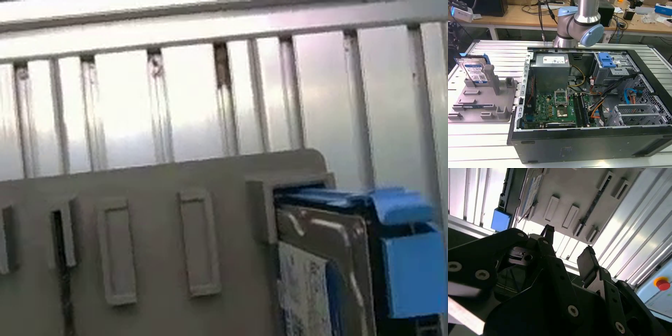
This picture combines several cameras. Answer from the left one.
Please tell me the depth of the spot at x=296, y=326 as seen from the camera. 11.4 inches
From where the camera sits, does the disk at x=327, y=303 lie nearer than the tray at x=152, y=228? yes
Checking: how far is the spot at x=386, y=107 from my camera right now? 14.2 inches
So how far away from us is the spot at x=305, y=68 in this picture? 13.9 inches
